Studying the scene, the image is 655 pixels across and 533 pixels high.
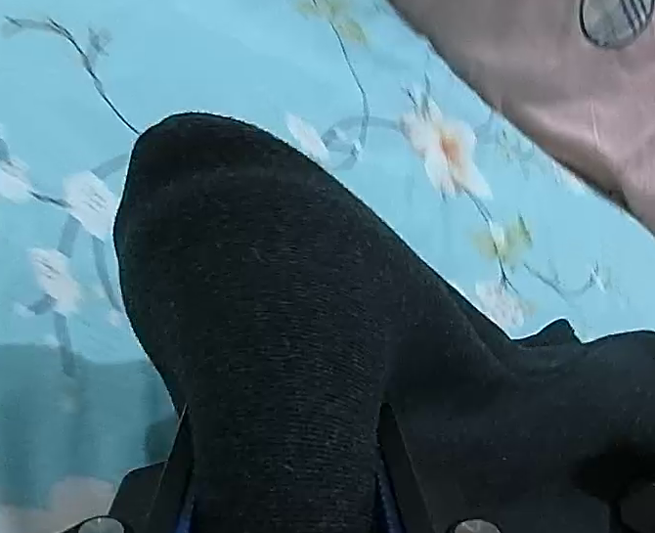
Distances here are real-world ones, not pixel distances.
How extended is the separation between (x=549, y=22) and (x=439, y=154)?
10.48 inches

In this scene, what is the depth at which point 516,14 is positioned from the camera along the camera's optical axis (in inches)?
24.69

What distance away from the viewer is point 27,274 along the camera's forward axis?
21.5 centimetres

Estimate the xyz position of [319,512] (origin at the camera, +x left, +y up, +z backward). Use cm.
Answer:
(0.1, -4.1, -9.3)

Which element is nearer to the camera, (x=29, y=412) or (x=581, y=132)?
(x=29, y=412)

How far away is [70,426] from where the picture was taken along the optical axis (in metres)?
0.20

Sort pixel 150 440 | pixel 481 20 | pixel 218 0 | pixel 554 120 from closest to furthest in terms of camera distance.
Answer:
pixel 150 440 → pixel 218 0 → pixel 481 20 → pixel 554 120

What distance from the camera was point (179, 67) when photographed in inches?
13.59

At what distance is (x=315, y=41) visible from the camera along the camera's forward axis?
48.8cm

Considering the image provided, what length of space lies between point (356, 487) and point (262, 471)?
1.7cm

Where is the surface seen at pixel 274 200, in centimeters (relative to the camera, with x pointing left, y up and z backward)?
(1.1, 1.4, -12.9)

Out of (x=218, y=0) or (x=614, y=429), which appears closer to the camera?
(x=614, y=429)

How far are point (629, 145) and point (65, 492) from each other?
0.82m

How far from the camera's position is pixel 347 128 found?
1.493 ft

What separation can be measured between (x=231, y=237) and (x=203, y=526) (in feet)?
0.19

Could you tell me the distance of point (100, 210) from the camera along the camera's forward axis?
256 millimetres

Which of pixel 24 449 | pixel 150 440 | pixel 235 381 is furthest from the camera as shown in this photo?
pixel 150 440

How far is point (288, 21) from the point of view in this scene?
47.9 cm

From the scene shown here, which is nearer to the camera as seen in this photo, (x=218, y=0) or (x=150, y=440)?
(x=150, y=440)

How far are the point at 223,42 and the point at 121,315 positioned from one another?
23.7 cm

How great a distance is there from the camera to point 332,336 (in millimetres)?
116

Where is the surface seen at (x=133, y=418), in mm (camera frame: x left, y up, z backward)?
(73, -57, -214)

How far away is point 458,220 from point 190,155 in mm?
392
